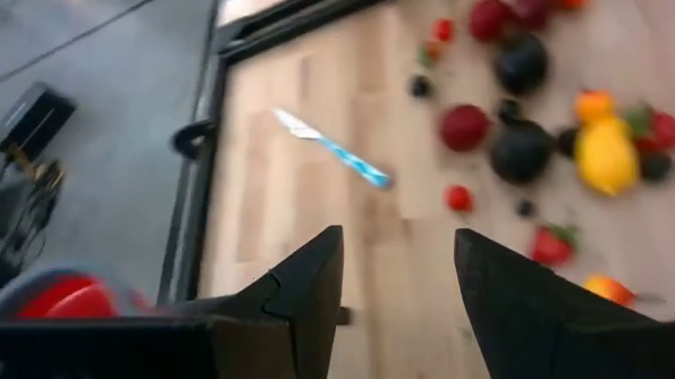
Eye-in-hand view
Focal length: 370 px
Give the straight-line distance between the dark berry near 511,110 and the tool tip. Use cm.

29.0 centimeters

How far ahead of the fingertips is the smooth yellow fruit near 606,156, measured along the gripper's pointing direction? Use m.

0.184 meters

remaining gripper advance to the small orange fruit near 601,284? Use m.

0.127 meters

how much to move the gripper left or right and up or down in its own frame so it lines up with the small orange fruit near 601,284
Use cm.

right 16.1 centimeters, down 10.8 centimeters

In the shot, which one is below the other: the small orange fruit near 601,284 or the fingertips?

the small orange fruit near 601,284

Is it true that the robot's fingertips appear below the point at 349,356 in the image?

no

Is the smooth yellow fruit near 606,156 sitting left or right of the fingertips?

right

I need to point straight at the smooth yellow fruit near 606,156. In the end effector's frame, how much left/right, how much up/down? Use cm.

right 18.1 centimeters, down 2.7 centimeters

